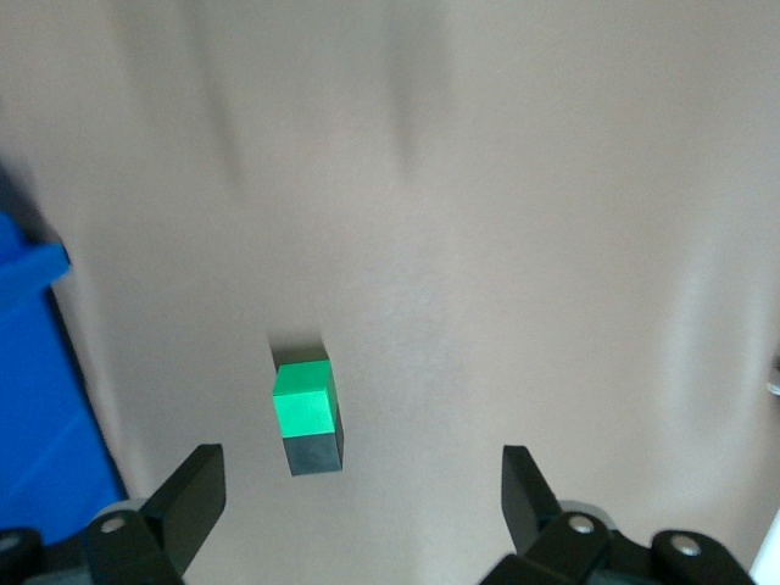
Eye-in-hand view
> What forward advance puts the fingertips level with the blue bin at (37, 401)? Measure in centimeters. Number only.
10.0
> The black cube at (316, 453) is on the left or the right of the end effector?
left
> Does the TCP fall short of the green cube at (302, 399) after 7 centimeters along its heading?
yes
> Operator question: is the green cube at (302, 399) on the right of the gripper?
no
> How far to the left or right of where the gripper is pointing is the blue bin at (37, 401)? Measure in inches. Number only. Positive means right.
-7.5
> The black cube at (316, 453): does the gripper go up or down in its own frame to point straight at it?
down
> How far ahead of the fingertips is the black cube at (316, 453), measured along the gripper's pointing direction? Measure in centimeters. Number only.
13.1
